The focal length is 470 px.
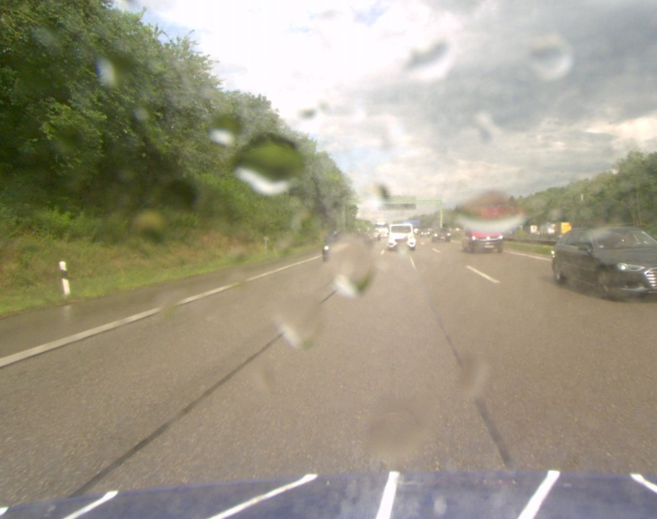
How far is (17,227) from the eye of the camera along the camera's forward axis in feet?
61.7

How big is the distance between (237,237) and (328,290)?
2279 cm

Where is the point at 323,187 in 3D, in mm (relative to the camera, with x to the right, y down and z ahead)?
(-136, -11647, 76516)

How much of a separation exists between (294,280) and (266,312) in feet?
20.8

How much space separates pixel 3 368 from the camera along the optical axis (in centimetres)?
702

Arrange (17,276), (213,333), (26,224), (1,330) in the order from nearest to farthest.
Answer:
(213,333) → (1,330) → (17,276) → (26,224)

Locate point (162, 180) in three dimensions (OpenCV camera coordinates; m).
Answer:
(-10.97, -5.47, 33.98)

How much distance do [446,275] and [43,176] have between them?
732 inches

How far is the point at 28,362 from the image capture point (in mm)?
7227

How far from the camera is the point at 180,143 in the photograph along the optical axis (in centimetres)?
3027

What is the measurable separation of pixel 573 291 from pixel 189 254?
69.8 ft

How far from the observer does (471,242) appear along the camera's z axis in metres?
27.4

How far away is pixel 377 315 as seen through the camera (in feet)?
29.3

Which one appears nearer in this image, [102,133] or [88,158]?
[102,133]

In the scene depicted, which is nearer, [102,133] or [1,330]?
[1,330]

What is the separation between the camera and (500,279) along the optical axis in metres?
13.8

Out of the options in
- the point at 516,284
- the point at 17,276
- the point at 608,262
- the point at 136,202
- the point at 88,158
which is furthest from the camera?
the point at 136,202

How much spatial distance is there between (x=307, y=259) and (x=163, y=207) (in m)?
10.5

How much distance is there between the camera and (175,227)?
29.0 m

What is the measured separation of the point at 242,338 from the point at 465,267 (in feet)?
42.1

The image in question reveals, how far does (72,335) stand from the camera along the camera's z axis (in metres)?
9.03

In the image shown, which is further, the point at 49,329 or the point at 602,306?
the point at 49,329

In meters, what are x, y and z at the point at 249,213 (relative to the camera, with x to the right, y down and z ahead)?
(-6.35, -3.99, 41.73)
